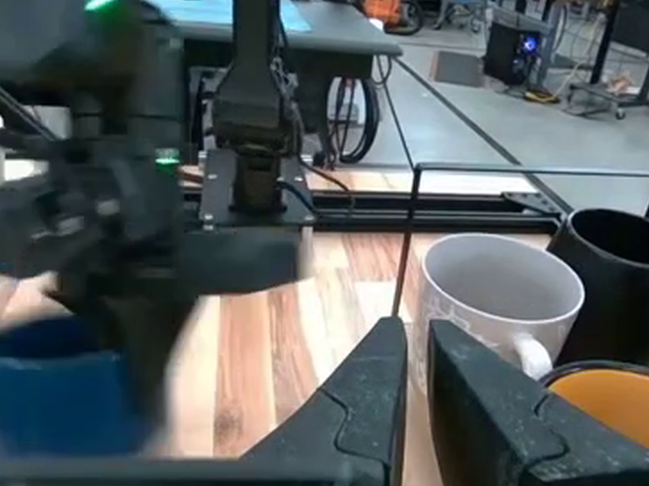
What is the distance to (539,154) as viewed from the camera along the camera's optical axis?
3647mm

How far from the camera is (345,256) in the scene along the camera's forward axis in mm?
664

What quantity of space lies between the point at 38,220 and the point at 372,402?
21.4 centimetres

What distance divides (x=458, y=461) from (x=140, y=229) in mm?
225

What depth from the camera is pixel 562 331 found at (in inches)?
12.90

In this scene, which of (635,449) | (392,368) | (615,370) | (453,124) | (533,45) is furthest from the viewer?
(533,45)

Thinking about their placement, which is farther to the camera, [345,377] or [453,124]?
[453,124]

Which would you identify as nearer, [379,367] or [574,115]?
[379,367]

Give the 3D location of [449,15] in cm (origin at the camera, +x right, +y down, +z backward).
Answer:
(128.5, -232.5, -581.2)

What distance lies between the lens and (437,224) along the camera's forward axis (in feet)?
2.38

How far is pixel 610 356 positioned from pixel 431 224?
0.37 meters

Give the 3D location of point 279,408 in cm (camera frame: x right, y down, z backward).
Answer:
(-3.4, 12.8, -45.1)

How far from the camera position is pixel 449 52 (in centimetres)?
543.1

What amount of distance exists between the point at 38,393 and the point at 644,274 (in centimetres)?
35.0

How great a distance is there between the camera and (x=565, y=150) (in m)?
3.78

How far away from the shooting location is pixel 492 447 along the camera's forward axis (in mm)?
71

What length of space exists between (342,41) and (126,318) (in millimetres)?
853

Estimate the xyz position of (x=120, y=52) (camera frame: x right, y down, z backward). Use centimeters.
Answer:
(-8.3, -7.8, -24.2)

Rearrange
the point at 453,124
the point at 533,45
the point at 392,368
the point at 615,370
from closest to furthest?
the point at 392,368 → the point at 615,370 → the point at 453,124 → the point at 533,45

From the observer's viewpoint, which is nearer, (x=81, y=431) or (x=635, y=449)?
(x=635, y=449)

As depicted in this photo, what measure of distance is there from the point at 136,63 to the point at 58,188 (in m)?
0.06

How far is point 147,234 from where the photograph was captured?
0.28 m

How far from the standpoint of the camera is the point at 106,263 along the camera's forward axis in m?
0.28
